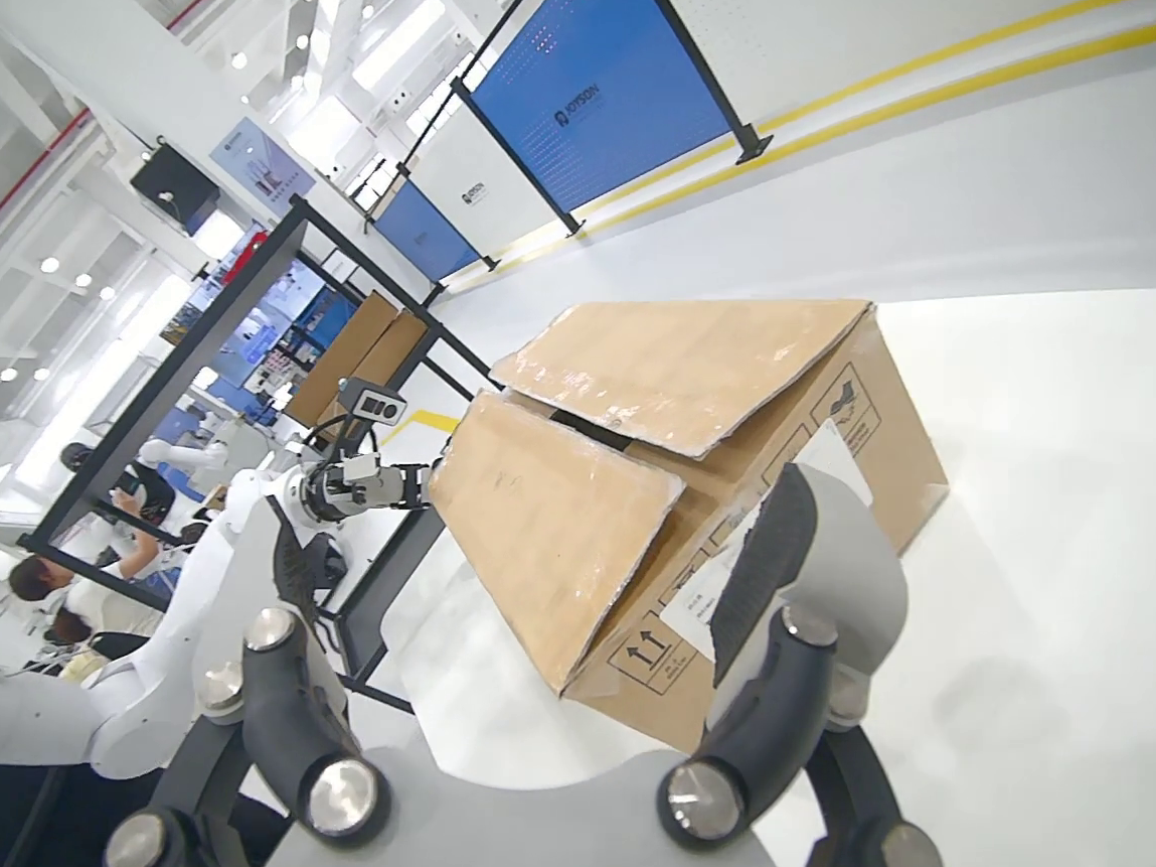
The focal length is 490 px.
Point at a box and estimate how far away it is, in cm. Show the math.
Pixel: (640, 429)
Opposite edges: (515, 632), (861, 301)
Size in the image = sqrt((861 - 515)^2 + (632 - 301)^2) = 479 px
True size: about 24.7 cm
Distance = focal length * true size / size in the image = 490 * 24.7 / 479 = 25.3 cm
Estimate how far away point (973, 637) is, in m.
0.256
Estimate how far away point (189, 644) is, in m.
0.488
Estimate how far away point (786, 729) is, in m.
0.061
